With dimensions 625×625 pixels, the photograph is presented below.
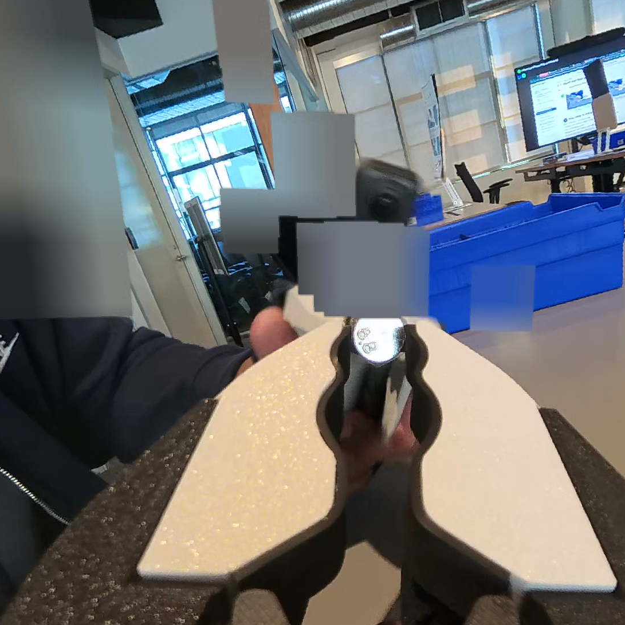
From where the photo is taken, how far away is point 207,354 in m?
0.415

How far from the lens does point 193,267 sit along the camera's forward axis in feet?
14.844

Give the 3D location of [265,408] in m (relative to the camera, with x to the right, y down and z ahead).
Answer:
(-0.009, 0.020, 0.094)

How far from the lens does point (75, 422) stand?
0.412m

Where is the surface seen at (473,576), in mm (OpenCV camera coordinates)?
(23, 38, 60)

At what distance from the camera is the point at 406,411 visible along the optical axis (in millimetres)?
214

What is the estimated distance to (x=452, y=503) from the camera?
70 mm

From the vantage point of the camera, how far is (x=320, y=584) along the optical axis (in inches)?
2.85

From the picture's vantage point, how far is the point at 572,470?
0.074m

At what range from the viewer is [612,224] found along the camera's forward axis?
1.522ft

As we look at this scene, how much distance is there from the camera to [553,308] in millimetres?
498
